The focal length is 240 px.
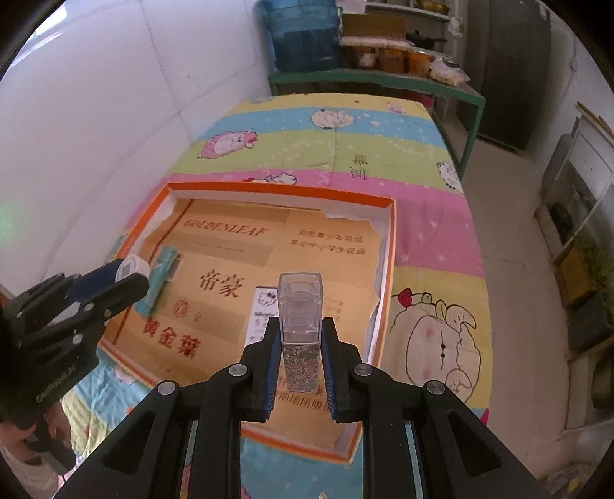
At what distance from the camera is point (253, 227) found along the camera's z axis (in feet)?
0.842

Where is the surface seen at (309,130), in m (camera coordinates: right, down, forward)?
(0.013, -0.236, 0.376)

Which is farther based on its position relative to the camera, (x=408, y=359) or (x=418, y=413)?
(x=408, y=359)

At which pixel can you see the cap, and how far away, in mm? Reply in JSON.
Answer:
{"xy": [132, 268], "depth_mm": 140}

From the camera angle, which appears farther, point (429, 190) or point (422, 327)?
point (429, 190)

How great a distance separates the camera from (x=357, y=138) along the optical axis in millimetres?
346

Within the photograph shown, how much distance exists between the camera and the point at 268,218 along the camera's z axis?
0.261 meters

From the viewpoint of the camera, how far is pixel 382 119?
385mm

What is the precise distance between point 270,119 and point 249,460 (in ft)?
1.789

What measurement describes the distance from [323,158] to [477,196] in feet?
3.622

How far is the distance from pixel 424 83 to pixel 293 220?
769 millimetres

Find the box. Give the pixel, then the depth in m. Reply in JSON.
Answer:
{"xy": [387, 269], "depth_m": 0.188}

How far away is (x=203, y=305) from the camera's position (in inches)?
8.21

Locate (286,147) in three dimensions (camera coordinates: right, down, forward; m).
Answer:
(-0.027, -0.184, 0.348)

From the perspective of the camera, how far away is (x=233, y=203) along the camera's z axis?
283 millimetres

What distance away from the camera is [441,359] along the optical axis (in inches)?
6.33

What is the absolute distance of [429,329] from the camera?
17.6 centimetres

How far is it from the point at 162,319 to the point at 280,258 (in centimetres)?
13.7

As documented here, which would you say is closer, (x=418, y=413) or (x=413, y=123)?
(x=418, y=413)
